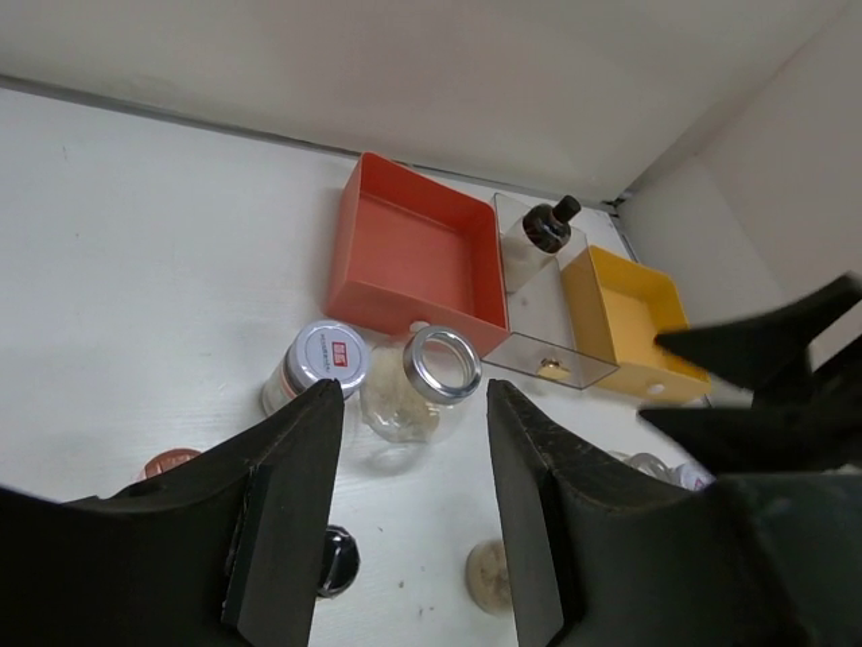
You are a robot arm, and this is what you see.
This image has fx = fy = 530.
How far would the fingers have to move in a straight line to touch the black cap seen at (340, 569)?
21 cm
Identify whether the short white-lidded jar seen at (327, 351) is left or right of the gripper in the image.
left
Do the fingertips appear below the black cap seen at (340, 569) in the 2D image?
no
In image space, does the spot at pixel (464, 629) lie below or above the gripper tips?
below
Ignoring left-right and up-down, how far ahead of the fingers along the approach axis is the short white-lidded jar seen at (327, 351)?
16 cm
